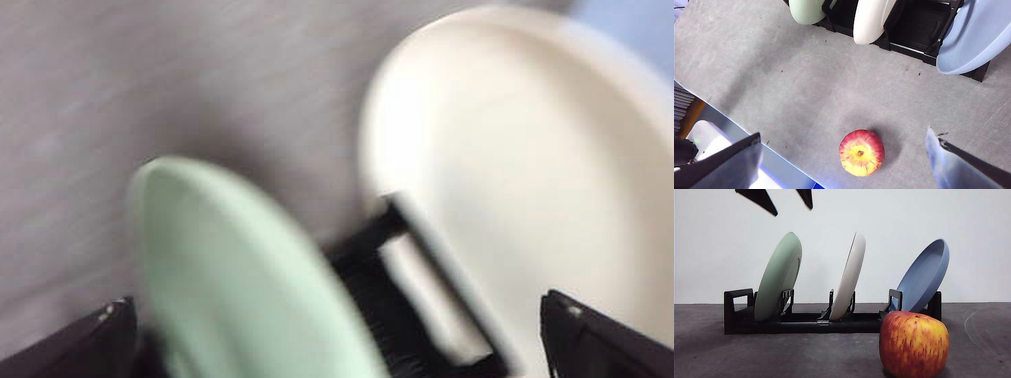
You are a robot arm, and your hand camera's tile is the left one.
<question>Please report the left/right offset of the cream-white plate @ (548,204) from the gripper.</question>
<answer>right: 9.6 cm</answer>
<question>What is the forward (approach-axis) distance from the jaw tips to the cream-white plate @ (548,204)?</question>
<answer>15.0 cm</answer>
